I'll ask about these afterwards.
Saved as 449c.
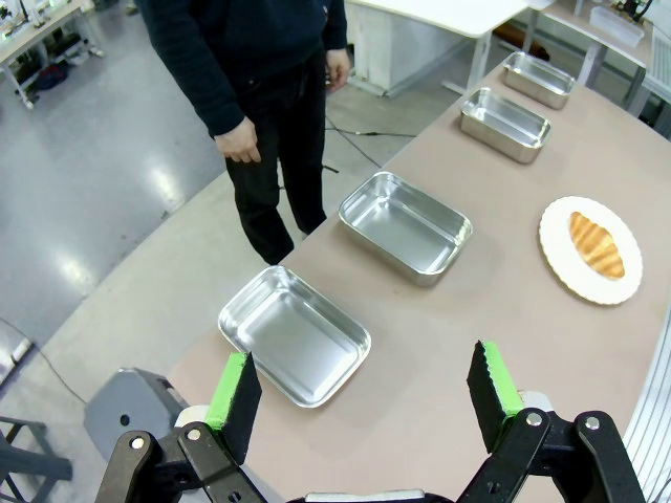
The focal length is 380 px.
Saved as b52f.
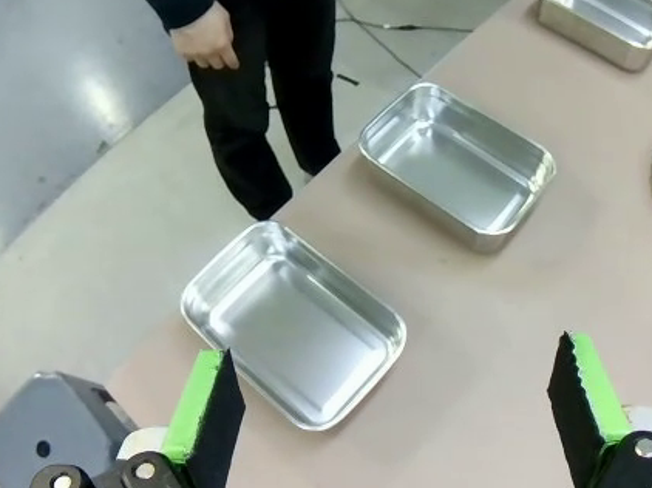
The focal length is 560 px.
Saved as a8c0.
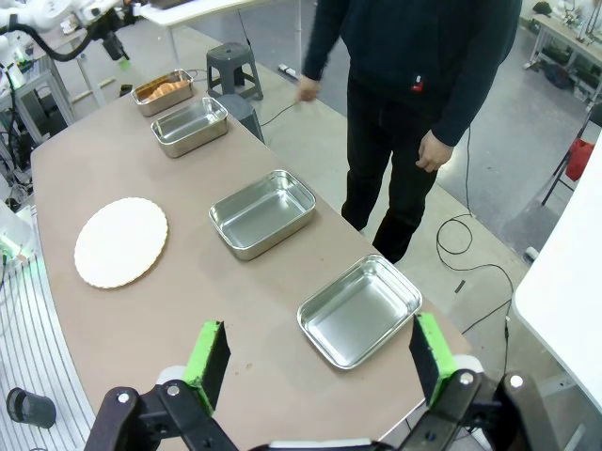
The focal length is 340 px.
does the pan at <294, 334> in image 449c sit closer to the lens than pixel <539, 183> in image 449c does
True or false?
true
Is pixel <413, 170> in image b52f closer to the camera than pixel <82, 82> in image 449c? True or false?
true
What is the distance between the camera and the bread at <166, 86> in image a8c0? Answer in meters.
0.97 m
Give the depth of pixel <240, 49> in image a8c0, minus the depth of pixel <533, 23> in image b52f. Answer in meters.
1.42 m
